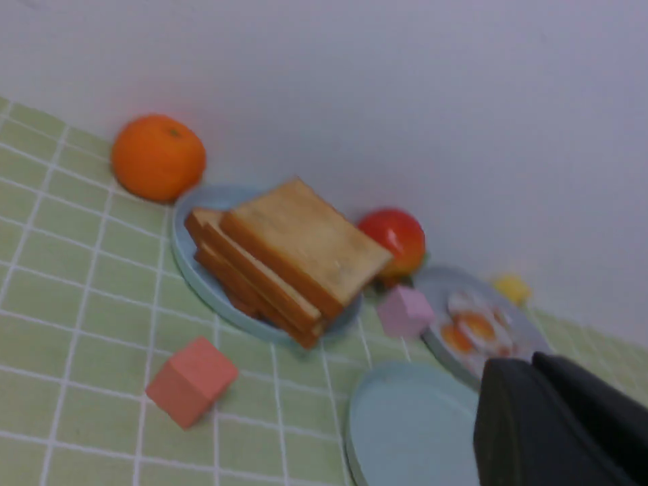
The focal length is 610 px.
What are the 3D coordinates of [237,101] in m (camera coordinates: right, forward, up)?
(-0.078, 0.552, 0.128)

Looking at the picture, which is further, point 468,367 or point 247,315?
point 468,367

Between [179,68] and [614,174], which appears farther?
[614,174]

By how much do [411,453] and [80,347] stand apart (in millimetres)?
255

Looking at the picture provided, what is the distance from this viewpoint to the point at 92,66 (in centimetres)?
51.6

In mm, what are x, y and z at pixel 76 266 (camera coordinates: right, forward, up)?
(-179, 435, -17)

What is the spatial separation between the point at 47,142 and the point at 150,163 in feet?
0.32

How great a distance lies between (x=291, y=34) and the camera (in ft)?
1.71

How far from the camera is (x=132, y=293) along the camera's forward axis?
44.7 centimetres

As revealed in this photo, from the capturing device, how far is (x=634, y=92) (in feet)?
1.98

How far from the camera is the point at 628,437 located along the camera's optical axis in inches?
3.48

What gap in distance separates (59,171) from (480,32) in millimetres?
379

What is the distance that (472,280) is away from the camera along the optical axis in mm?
733

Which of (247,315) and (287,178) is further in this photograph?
(287,178)

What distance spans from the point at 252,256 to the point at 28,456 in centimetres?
20.5

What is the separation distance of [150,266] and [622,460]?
43.0cm

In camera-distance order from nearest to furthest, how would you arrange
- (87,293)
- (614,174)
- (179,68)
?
(87,293), (179,68), (614,174)

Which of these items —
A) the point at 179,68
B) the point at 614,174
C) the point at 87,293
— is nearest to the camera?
the point at 87,293

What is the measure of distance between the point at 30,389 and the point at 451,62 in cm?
43.2

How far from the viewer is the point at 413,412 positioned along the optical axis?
509mm

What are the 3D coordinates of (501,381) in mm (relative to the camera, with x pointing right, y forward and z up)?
(30, 106, -24)

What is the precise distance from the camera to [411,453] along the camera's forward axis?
1.531 feet

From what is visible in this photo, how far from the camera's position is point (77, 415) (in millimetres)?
351
